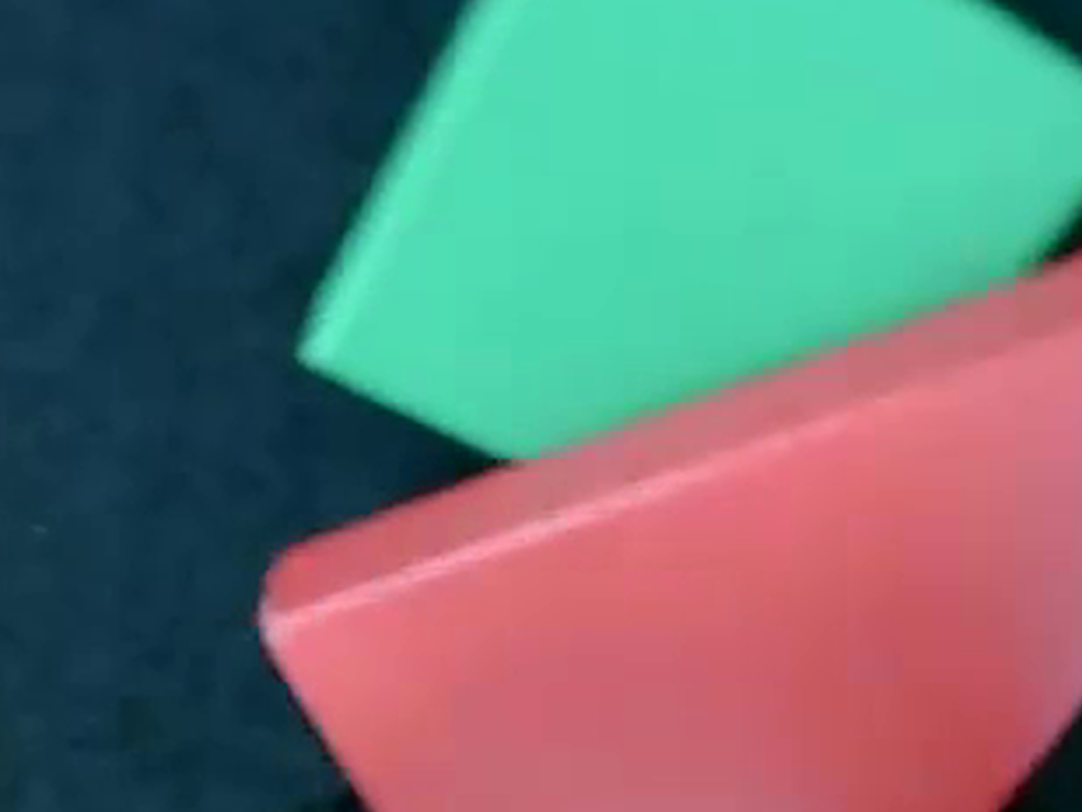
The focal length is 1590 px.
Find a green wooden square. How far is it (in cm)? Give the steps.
Pixel: (719, 134)
Edges: (445, 56), (923, 307)
Span in the image = sqrt((923 - 445)^2 + (307 - 56)^2) = 540 px
Real span ≈ 3.2 cm
Distance = focal length * real span / span in the image = 1590 * 3.2 / 540 = 9.4 cm
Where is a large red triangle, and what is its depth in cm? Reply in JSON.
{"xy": [681, 694], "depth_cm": 10.4}
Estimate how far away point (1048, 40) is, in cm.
9.6
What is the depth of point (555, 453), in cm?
10.0
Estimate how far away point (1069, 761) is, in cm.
11.9
